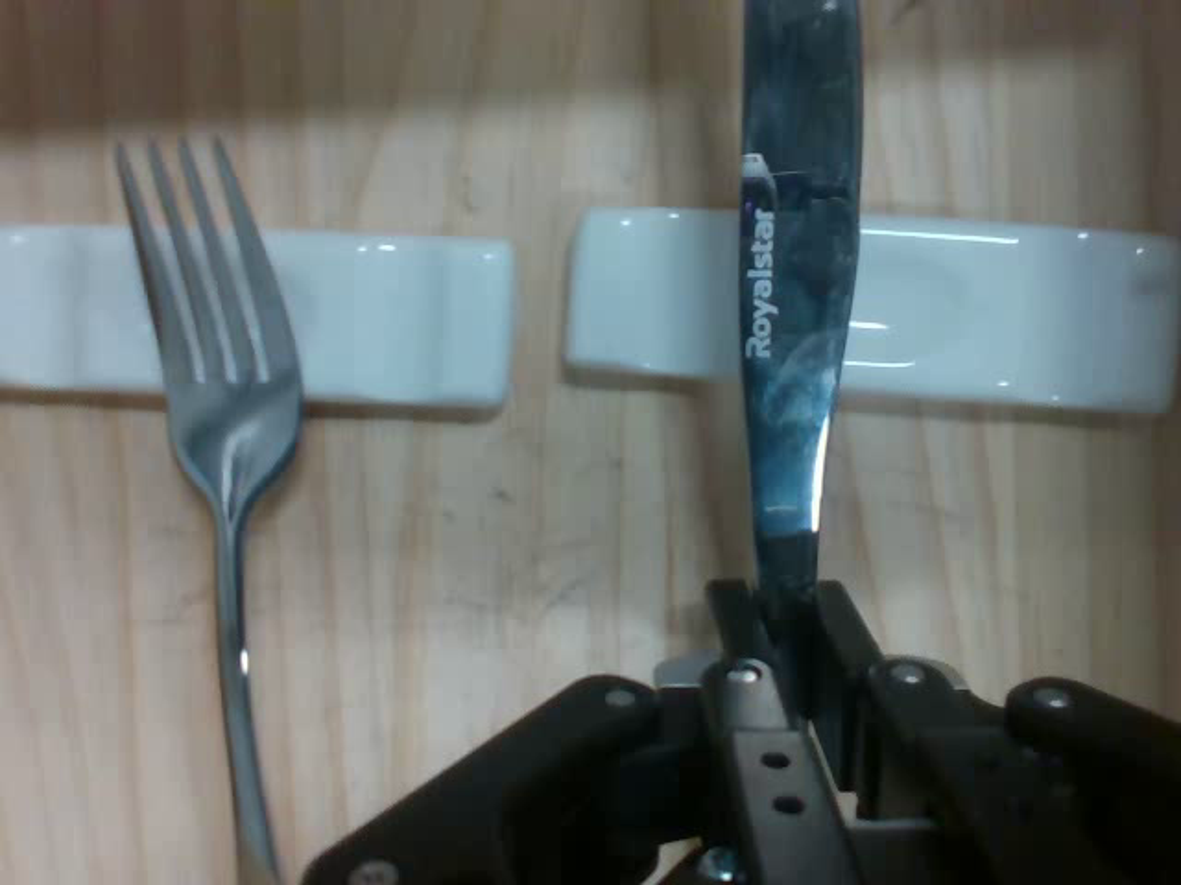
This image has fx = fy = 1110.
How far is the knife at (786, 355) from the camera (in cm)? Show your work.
True size ≈ 1.6 cm
Edges: (743, 355), (843, 357)
Size in pixels = √((843 - 743)² + (357 - 355)²) = 100 px
Distance = focal length · true size / size in pixels = 1110 · 1.6 / 100 = 17.8 cm
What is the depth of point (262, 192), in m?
0.237
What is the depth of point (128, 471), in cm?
24.3
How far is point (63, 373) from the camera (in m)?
0.238
